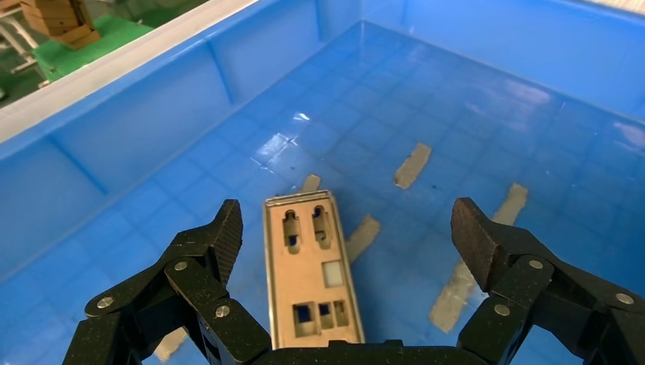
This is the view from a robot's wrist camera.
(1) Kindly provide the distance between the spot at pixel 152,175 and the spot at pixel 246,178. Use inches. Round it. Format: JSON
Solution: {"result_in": 3}
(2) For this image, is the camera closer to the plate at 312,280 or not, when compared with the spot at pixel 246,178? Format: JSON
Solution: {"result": true}
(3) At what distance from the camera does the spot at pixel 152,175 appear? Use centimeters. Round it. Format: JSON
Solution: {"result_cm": 27}
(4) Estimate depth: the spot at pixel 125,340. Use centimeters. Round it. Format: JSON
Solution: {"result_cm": 8}
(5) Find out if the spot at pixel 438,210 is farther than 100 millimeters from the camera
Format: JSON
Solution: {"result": true}
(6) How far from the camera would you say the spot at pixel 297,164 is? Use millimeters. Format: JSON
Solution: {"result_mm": 269}
